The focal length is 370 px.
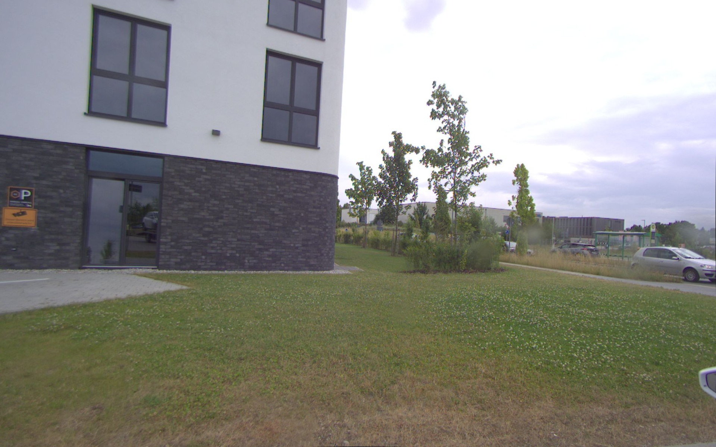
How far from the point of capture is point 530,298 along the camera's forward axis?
23.5ft

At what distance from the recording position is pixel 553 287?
862 centimetres

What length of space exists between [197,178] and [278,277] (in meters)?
3.49

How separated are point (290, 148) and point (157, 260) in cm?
457

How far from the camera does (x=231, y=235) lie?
10153 mm

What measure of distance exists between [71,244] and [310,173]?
6.16 metres

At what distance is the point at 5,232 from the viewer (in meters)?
8.22

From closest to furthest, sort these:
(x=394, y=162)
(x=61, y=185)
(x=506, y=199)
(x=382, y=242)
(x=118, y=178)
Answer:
(x=61, y=185) → (x=118, y=178) → (x=394, y=162) → (x=506, y=199) → (x=382, y=242)

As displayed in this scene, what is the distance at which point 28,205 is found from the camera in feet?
27.4

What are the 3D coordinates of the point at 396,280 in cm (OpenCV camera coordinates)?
(90, 130, 913)

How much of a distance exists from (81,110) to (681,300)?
45.8 ft

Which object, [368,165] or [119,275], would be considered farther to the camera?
[368,165]

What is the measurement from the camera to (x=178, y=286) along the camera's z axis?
7.22m

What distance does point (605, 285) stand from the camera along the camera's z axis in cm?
953

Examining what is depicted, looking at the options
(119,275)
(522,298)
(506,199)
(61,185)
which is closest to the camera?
(522,298)

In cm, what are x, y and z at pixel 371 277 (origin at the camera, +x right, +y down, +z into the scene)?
(27, 129, 960)

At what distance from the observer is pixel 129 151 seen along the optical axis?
9256 mm

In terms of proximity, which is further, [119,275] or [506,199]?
[506,199]

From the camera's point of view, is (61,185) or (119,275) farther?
(61,185)

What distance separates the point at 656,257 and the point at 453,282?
48.6ft

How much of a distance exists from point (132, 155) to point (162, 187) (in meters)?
1.04

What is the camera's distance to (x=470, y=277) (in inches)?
390

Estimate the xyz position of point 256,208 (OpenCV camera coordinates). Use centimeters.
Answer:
(-295, -48, 1042)
